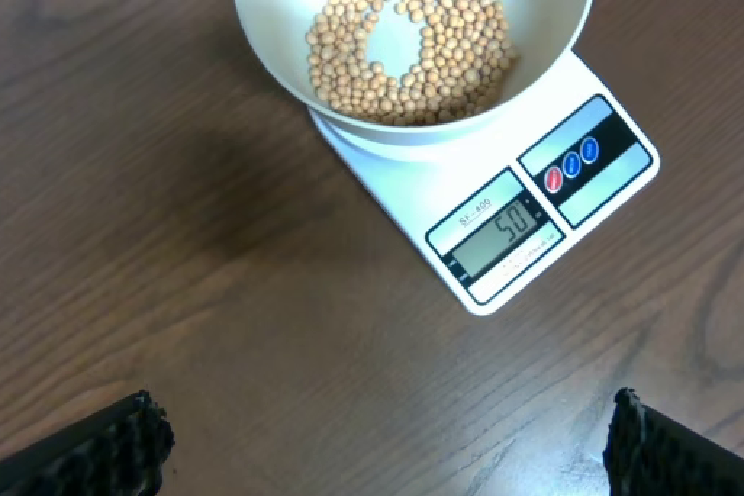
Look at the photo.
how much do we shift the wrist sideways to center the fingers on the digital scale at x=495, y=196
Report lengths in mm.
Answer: right by 63
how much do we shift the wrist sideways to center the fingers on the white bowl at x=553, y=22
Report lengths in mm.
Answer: right by 82
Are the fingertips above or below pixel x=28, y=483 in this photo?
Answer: Above.
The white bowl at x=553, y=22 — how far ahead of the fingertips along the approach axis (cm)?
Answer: 19.4
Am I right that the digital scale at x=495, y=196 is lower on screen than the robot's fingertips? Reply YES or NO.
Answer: NO.
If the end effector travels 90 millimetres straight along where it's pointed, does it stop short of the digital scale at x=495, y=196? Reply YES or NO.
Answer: YES.
